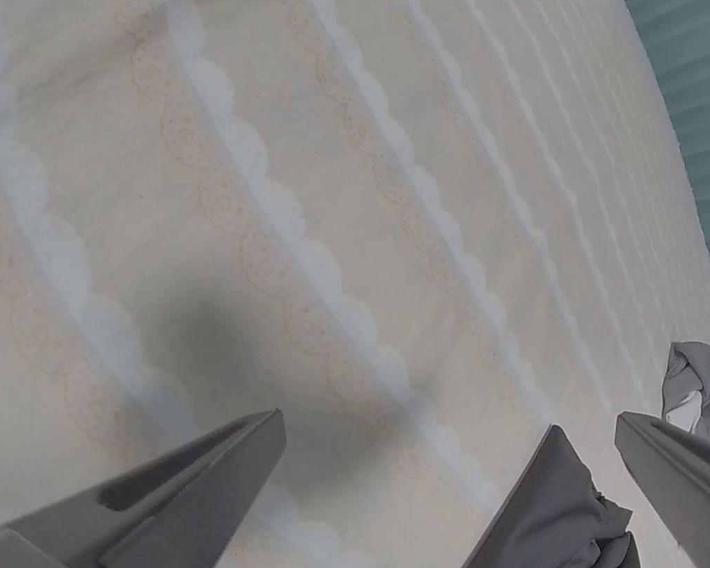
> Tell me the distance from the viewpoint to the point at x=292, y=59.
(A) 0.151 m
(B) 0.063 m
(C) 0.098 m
(A) 0.151 m
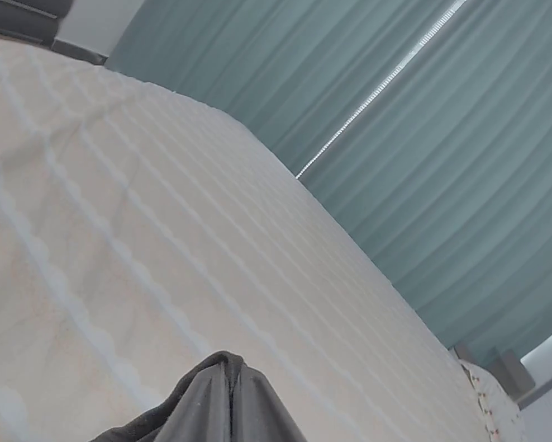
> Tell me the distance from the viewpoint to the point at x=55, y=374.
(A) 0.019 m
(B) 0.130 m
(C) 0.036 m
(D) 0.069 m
(B) 0.130 m
